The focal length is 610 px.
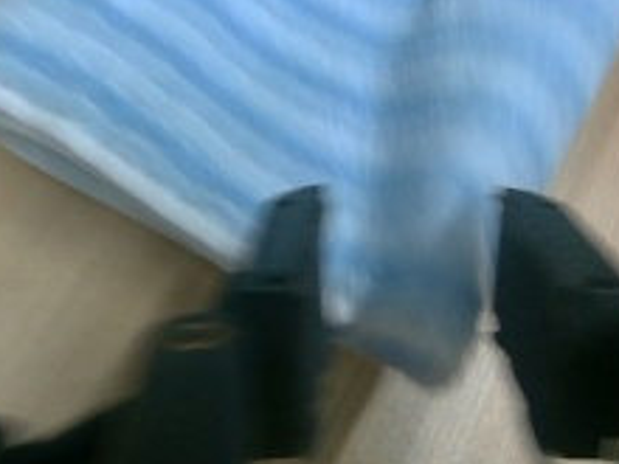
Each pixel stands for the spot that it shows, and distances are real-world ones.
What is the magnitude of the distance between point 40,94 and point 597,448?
0.13 meters

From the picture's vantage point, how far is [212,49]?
161 mm

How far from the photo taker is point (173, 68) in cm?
15.6

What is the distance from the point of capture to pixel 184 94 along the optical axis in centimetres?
15.3

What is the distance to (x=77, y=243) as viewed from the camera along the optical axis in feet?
0.49

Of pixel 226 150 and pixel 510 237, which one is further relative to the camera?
pixel 226 150

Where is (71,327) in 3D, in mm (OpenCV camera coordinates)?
(-54, 22, 144)

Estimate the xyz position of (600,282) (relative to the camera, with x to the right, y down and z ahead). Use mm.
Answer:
(37, 6, 74)

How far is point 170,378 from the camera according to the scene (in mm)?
66

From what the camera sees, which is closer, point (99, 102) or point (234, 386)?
point (234, 386)

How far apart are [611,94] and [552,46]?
43 mm

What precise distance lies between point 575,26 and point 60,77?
0.414 ft

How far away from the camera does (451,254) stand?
115 mm

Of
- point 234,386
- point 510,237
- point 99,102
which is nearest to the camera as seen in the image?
point 234,386

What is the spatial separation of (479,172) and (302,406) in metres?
0.07

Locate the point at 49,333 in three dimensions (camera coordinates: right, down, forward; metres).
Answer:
(-0.059, 0.023, 0.143)

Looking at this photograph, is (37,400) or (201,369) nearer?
(201,369)

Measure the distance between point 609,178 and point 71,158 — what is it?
0.457 feet

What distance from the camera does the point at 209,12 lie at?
6.46 inches

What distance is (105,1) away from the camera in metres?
0.16

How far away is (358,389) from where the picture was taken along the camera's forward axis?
142mm

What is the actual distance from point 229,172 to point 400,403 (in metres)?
0.07

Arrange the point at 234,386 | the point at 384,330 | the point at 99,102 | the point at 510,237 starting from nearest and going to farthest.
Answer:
the point at 234,386 < the point at 510,237 < the point at 384,330 < the point at 99,102
